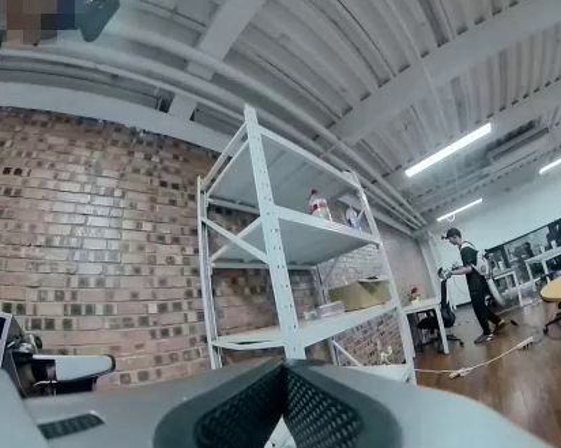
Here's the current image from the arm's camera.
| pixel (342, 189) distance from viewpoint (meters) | 1.5 |
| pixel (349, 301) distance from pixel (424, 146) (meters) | 3.1 |
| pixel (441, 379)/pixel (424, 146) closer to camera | pixel (441, 379) |
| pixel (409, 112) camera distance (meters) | 2.2 |
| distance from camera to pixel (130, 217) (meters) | 0.9 |
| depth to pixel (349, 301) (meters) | 0.9 |
